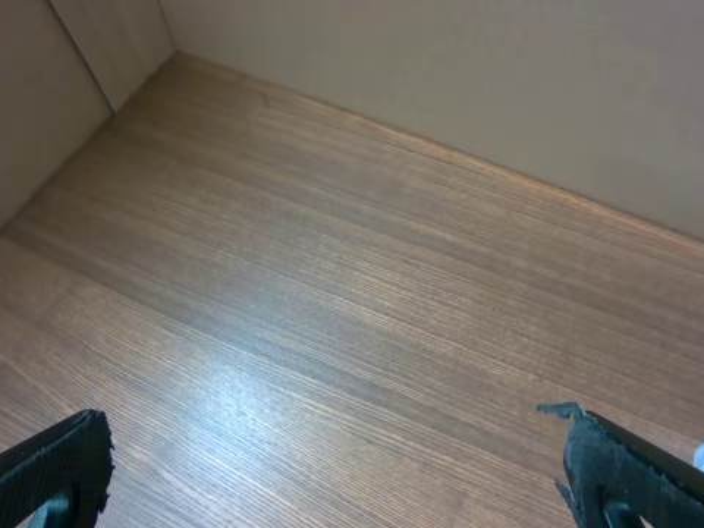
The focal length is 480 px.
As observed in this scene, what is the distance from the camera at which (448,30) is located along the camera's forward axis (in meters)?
0.378

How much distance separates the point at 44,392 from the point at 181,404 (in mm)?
116

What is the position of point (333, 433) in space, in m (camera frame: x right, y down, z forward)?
(-0.014, 0.127, 0.356)

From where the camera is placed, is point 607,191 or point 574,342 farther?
point 607,191

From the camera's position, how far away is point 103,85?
1.623 feet

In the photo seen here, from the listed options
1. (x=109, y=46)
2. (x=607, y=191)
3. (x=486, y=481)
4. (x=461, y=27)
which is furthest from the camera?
(x=109, y=46)

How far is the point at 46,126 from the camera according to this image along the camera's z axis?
17.91 inches

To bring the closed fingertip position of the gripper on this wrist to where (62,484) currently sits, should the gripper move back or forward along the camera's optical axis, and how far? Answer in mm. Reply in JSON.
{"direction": "back", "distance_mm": 17}

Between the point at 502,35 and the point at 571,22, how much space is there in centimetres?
4.9

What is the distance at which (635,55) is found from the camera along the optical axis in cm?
32.6

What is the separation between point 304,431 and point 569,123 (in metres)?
0.326

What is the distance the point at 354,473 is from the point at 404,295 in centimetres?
14.6

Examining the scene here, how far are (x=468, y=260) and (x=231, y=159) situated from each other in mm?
257

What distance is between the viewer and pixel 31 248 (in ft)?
1.456

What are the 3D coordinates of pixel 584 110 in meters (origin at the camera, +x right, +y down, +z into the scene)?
(0.183, -0.121, 0.378)

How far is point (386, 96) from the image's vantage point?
1.527ft

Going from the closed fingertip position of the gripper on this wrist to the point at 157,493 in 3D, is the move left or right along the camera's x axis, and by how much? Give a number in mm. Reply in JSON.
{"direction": "left", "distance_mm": 138}

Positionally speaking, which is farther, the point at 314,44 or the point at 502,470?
the point at 314,44

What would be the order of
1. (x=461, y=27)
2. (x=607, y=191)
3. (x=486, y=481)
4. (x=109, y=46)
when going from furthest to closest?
1. (x=109, y=46)
2. (x=607, y=191)
3. (x=461, y=27)
4. (x=486, y=481)

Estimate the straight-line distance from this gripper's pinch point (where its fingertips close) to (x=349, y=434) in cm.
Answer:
27.6

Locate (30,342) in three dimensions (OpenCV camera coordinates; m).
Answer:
(-0.276, 0.067, 0.399)

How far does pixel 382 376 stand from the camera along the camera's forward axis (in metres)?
0.375

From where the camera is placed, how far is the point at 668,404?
1.173 ft

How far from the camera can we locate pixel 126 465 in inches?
13.78

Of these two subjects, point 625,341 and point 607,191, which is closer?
point 625,341

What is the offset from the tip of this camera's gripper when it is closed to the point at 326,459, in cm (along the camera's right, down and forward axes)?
(-1.6, 11.0, 25.2)

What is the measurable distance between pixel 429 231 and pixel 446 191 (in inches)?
1.90
